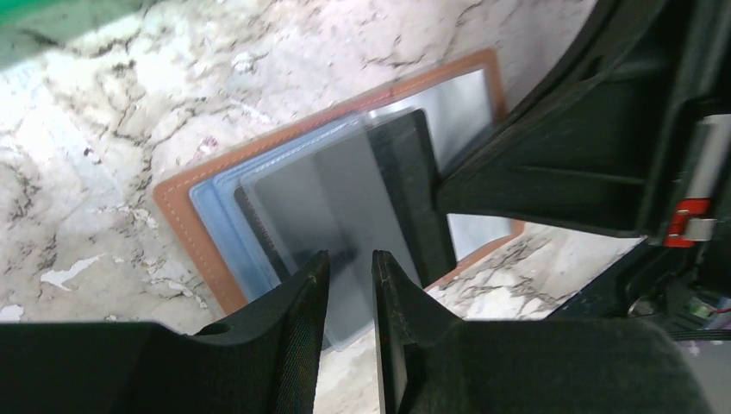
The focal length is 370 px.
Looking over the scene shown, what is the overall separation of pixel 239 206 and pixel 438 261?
10.0cm

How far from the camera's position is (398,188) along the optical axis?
169 millimetres

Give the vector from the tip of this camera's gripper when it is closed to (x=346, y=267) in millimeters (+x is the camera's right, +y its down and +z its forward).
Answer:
(-3, 7, 18)

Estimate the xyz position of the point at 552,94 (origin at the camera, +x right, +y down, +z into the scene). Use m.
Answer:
(0.069, -0.044, 0.139)

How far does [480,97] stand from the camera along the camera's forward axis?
18.4 cm

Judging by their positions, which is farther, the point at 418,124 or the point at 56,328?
the point at 418,124

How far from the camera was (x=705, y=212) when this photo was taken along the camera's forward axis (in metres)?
0.124

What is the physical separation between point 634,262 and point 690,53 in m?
0.217

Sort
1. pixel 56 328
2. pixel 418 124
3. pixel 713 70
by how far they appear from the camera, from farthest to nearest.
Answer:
pixel 418 124
pixel 713 70
pixel 56 328

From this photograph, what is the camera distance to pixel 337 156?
0.155 metres

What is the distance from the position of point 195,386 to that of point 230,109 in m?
0.118

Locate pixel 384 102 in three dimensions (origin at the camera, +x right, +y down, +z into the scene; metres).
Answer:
(0.007, -0.047, 0.161)

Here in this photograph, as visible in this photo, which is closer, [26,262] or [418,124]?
[26,262]

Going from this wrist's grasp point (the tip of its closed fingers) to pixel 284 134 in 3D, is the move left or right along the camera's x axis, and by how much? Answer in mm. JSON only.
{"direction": "left", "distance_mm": 27}

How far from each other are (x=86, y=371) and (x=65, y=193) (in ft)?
0.410

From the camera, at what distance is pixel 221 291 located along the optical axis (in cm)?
15.3

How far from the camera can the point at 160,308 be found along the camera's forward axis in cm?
14.8

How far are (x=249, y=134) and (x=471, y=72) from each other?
0.353 feet

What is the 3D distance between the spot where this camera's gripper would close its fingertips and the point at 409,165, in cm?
5.1

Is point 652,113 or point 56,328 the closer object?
point 56,328

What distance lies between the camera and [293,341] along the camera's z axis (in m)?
0.079

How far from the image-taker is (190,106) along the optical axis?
13.4cm

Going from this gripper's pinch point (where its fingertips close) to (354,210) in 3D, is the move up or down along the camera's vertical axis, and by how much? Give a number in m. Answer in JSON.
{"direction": "up", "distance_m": 0.019}

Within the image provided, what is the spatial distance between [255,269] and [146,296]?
0.138 ft

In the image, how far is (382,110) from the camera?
0.164 meters

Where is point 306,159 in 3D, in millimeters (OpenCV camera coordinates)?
(-25, -21, 150)

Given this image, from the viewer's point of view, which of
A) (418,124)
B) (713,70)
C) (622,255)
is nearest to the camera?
(713,70)
